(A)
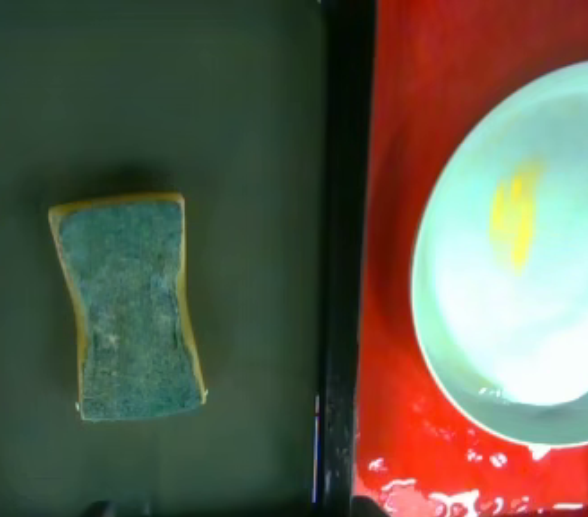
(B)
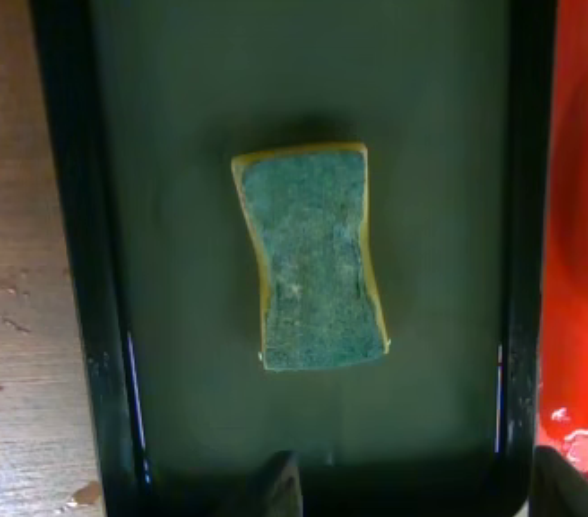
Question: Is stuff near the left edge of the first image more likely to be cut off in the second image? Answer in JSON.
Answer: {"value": "no"}

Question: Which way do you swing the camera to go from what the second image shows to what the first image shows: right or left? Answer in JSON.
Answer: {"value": "right"}

